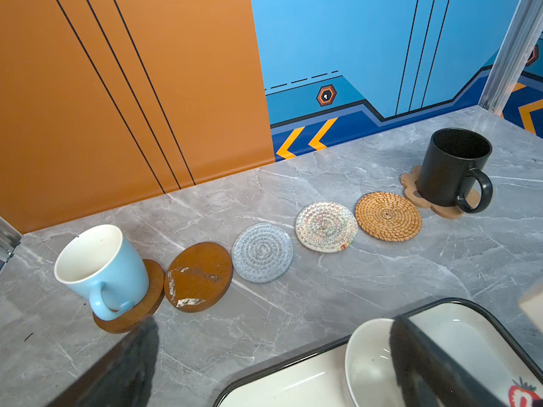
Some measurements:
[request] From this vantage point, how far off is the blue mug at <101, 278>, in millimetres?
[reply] Around 305mm.
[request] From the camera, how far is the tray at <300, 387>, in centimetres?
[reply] 28.9cm, roughly.
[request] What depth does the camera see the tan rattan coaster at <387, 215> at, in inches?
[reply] The tan rattan coaster at <387, 215> sits about 17.4in away.
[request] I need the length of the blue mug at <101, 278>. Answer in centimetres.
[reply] It's about 11.9cm long.
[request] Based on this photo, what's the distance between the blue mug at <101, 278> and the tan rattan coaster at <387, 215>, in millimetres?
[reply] Approximately 434mm.
